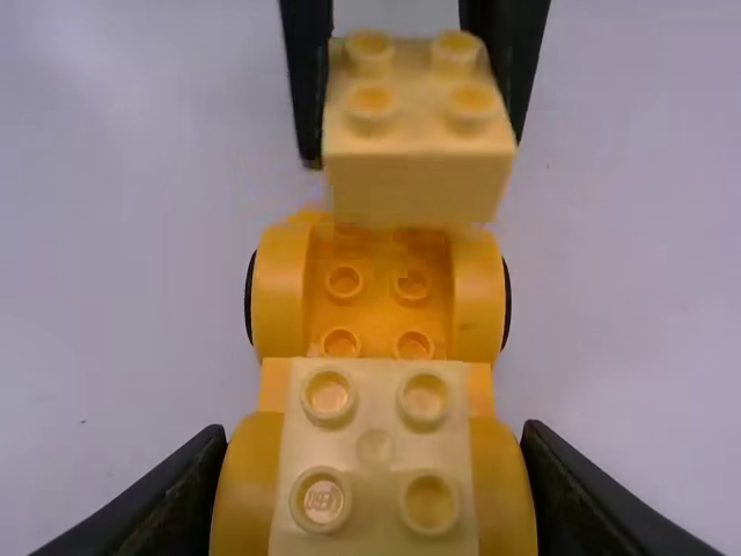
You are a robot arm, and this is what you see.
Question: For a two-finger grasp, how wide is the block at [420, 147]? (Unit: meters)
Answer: 0.030m.

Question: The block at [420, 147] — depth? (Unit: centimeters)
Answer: 7.2cm.

